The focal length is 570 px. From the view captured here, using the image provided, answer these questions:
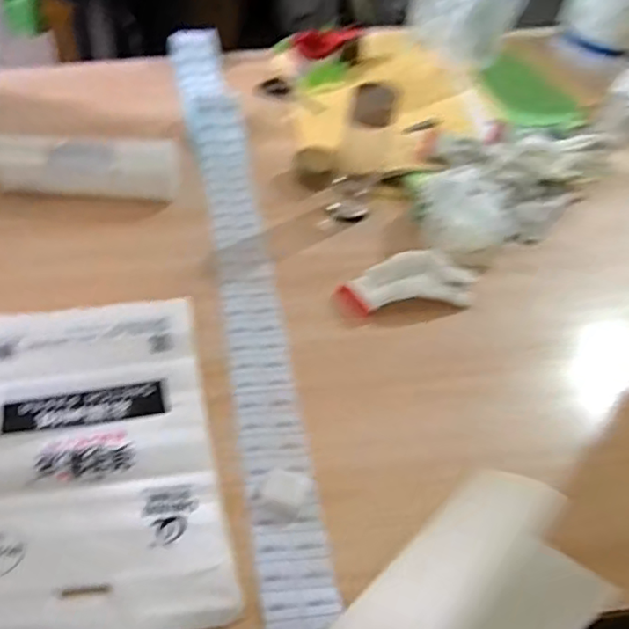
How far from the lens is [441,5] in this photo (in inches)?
47.08

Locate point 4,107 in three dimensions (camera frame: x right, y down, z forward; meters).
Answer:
(-0.599, -0.393, 1.077)

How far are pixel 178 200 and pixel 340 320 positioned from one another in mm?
355

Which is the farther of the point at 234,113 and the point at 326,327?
the point at 234,113

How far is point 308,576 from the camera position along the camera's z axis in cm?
57.6

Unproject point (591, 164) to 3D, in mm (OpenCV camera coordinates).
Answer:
(428, -222, 1116)

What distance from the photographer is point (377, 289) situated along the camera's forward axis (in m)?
0.847

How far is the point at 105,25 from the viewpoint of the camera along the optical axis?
188.1 cm

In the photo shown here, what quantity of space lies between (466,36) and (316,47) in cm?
27.1

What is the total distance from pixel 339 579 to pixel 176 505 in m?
0.191

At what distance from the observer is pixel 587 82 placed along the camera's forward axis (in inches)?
51.81

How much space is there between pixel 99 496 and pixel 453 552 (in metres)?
0.363

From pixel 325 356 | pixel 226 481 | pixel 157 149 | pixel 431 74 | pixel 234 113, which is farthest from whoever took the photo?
pixel 431 74

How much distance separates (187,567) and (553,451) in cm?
44.3

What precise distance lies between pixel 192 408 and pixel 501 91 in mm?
994

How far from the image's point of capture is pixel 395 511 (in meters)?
0.635

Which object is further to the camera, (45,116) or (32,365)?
(45,116)

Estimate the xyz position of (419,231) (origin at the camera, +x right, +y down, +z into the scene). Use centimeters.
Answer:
(14.6, -11.3, 96.8)

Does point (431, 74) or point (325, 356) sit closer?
point (325, 356)

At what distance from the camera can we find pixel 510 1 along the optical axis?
3.923ft

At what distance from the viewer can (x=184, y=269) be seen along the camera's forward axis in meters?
0.865

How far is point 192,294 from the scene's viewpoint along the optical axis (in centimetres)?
82.9

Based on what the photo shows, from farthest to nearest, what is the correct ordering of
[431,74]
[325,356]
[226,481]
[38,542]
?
[431,74], [325,356], [226,481], [38,542]
